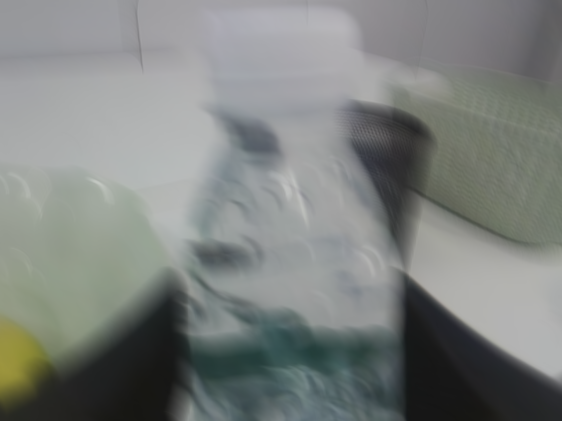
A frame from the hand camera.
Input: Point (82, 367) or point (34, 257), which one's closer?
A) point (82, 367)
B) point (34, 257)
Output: A
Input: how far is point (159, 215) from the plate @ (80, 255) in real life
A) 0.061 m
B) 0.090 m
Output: B
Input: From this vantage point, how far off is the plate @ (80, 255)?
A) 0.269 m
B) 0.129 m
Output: A
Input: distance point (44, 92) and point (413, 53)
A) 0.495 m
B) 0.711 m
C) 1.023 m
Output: C
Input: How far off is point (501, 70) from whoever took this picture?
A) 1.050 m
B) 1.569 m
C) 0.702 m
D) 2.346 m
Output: B
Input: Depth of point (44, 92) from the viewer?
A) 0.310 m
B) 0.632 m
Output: B
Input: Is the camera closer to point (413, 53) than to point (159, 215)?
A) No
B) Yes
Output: A
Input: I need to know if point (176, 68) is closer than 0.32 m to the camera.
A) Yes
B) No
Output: B
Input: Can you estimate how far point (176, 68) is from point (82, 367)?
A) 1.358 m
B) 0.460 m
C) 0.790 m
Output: C
